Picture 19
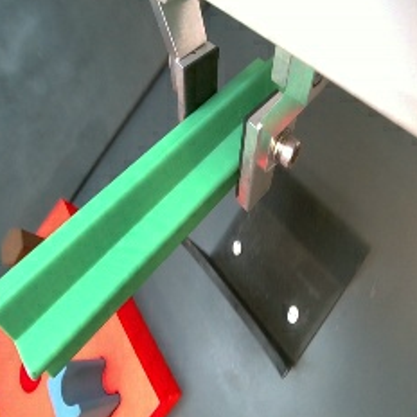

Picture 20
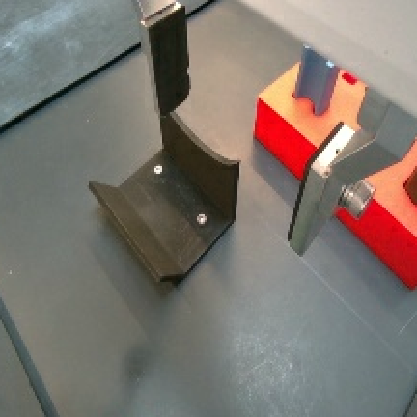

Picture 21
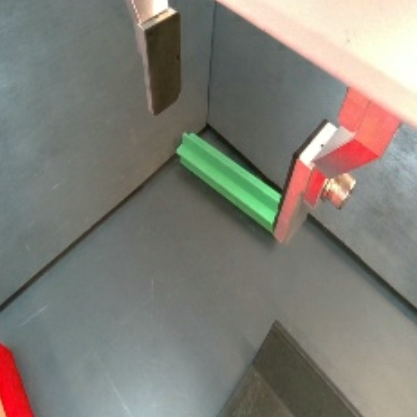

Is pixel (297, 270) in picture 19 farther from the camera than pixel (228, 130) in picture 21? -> No
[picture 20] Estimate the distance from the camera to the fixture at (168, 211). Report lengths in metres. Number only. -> 0.341
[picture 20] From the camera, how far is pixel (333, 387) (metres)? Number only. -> 0.262
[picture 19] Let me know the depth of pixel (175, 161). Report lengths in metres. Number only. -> 0.134
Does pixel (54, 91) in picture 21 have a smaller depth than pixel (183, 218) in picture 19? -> No
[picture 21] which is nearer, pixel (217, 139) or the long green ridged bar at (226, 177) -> long green ridged bar at (226, 177)
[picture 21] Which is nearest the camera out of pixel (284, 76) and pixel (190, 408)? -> pixel (190, 408)
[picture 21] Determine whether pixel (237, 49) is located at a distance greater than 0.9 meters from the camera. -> No
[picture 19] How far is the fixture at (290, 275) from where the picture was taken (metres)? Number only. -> 0.279
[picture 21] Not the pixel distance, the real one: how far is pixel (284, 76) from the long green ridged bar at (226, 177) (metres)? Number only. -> 0.120
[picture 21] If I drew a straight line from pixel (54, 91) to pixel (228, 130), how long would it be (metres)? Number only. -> 0.214
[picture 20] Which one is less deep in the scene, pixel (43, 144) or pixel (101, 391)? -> pixel (101, 391)
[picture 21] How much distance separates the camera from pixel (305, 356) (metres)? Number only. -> 0.238
